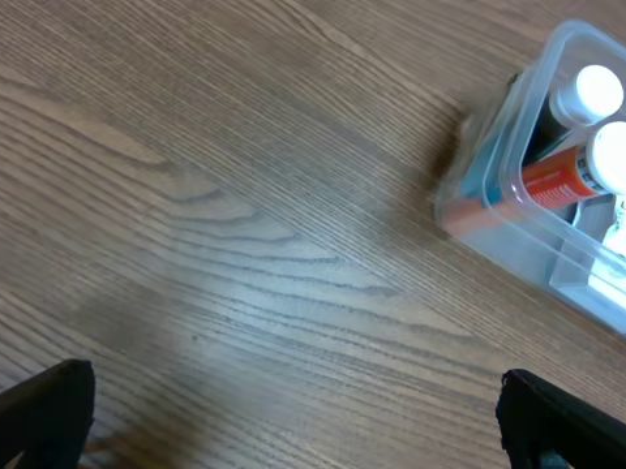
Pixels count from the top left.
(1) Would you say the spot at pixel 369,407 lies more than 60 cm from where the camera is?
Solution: No
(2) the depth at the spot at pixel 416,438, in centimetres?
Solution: Somewhere near 29.3 cm.
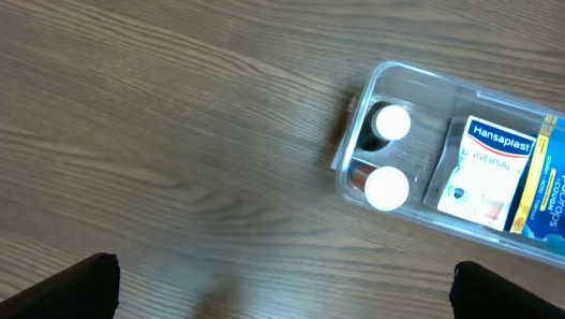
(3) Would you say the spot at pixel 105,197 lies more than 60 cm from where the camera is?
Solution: No
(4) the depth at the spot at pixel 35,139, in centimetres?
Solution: Somewhere near 40.3 cm.
